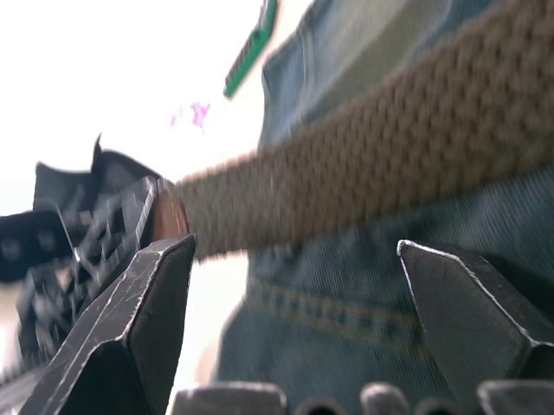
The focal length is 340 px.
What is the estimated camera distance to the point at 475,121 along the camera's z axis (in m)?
0.078

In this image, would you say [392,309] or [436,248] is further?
[392,309]

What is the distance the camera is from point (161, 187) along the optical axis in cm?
13.6

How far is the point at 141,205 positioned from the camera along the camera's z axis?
133 mm

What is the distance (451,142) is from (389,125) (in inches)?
0.64

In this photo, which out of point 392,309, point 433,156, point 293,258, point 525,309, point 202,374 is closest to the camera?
point 525,309

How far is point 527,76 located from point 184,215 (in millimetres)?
114

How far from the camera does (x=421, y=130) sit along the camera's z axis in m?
0.086

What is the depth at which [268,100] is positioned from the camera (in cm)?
34.8

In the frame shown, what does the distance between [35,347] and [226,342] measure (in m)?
0.112

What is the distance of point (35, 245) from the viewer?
180 millimetres

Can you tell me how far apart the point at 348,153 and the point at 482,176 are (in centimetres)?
3.5

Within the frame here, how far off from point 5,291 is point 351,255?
17.1 centimetres

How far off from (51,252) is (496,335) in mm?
206

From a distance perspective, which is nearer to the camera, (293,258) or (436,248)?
(436,248)

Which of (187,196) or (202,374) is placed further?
(202,374)

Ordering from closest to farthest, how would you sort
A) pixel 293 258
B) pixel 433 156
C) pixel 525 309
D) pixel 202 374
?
pixel 525 309, pixel 433 156, pixel 293 258, pixel 202 374

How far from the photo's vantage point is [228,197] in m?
0.127

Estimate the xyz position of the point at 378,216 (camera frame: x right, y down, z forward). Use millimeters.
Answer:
(29, 3, 99)

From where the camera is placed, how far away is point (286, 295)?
179mm

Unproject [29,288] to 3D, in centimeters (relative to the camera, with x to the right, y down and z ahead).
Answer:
(-11.9, 4.0, 16.0)

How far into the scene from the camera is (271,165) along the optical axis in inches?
4.59

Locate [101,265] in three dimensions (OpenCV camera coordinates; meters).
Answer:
(-0.067, 0.023, 0.128)
